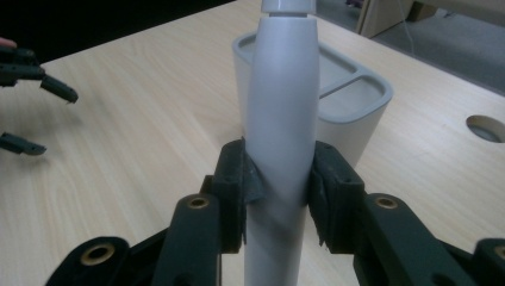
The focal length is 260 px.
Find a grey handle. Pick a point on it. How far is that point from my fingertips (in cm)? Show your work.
Where the fingertips would meet: pixel (272, 158), depth ≈ 11.2 cm
Grey handle: pixel (282, 113), depth ≈ 7.9 cm
Ahead = object depth − fingertip depth = 7.9 − 11.2 = -3.3 cm
Right of the fingertips ≈ 0.1 cm
Down from the fingertips ≈ -1.5 cm
Straight-line distance = √(ahead² + right² + down²) = √((-3.3)² + 0.1² + (-1.5)²) = 3.6 cm
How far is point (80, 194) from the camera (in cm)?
27.4
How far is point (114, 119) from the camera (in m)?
0.349
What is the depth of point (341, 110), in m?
0.204
